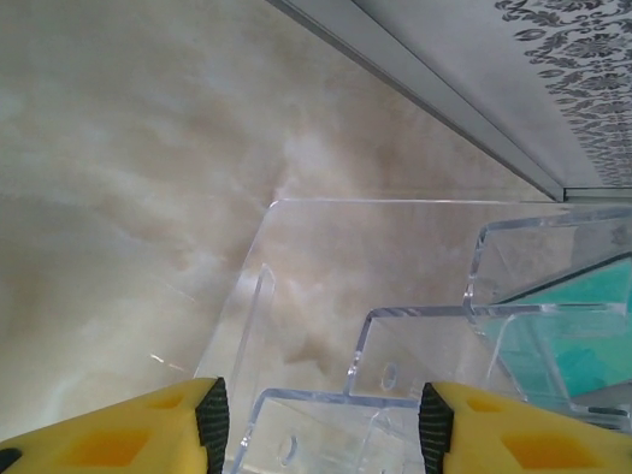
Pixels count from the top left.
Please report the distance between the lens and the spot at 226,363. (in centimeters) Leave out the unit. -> 13.8
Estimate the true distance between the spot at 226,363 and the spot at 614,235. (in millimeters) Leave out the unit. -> 104
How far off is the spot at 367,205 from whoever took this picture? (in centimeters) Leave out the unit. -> 19.9
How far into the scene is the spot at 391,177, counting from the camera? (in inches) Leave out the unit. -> 8.4
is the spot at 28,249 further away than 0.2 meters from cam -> No
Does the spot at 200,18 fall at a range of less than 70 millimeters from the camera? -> No
